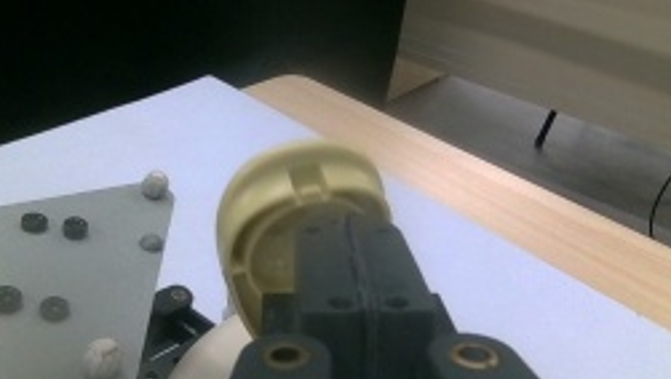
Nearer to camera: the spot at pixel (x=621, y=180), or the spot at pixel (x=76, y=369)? spot at pixel (x=76, y=369)
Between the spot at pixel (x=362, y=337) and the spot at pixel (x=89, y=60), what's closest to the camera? spot at pixel (x=362, y=337)
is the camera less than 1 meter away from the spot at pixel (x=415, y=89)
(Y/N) N.
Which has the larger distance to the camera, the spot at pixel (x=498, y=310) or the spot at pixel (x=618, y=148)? spot at pixel (x=618, y=148)
